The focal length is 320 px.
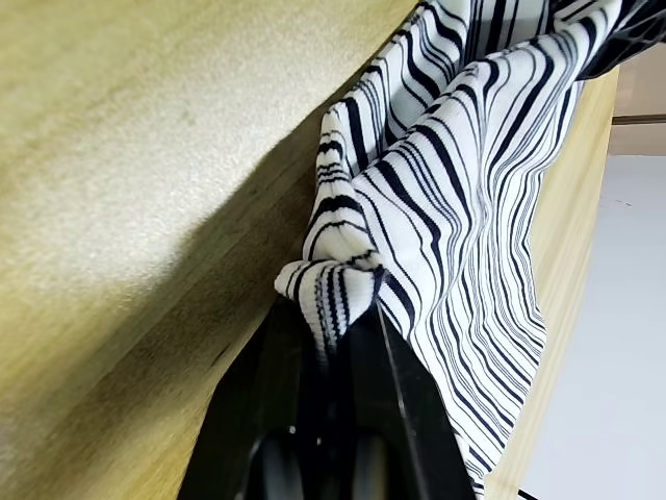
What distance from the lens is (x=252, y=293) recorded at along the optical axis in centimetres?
9.8

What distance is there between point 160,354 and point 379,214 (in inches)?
2.96

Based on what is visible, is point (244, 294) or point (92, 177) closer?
point (92, 177)

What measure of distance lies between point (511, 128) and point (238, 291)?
13.8 centimetres

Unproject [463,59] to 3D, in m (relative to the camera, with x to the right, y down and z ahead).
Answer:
(0.055, -0.086, 0.131)

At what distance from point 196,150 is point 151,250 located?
2.7cm

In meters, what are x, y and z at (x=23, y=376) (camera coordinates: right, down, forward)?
(-0.064, 0.023, 0.065)

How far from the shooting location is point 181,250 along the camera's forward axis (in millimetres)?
80

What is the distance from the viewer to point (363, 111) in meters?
0.103

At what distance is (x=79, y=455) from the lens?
0.076 meters

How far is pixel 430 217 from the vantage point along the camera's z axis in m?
0.115

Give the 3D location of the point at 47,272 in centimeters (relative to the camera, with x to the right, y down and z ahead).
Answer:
(-5.8, 0.1, 6.4)

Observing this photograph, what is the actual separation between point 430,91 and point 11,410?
152mm

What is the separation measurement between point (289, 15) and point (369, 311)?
85mm

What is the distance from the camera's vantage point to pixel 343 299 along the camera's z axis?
0.065m

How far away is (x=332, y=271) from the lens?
66 millimetres

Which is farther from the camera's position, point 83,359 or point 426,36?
point 426,36

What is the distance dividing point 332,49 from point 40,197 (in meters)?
0.088

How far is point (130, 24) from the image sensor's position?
65 millimetres

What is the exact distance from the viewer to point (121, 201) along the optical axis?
69mm
